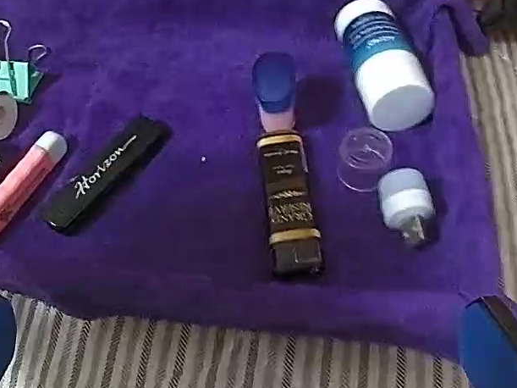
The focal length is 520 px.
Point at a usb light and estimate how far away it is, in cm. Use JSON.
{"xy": [406, 203], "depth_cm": 22.1}
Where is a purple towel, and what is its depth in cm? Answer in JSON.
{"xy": [193, 45], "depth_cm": 33.4}
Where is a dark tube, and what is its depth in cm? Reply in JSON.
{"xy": [294, 207], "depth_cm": 23.9}
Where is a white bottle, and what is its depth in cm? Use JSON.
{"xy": [385, 63], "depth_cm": 25.7}
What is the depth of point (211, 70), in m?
0.32
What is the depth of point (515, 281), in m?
0.21
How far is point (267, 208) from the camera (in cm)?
24.3
